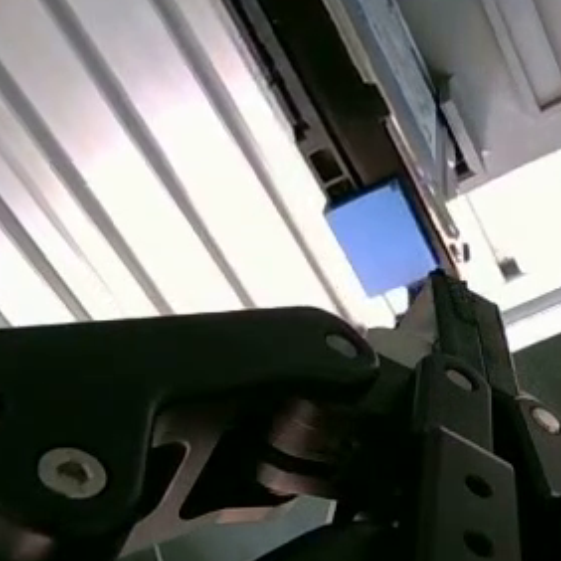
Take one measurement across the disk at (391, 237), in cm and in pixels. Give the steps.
Physical size ≈ 2.2 cm
Edges: (346, 260), (424, 221)
Apparent size = √((424 - 346)² + (260 - 221)²) = 87 px
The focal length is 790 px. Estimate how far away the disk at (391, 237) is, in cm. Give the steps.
Distance = focal length · physical size / apparent size = 790 · 2.2 / 87 = 20.0 cm
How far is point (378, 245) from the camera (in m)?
0.198
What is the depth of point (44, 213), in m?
0.363
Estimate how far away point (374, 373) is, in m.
0.112
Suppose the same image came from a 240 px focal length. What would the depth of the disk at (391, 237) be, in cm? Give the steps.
Distance = focal length · physical size / apparent size = 240 · 2.2 / 87 = 6.1 cm
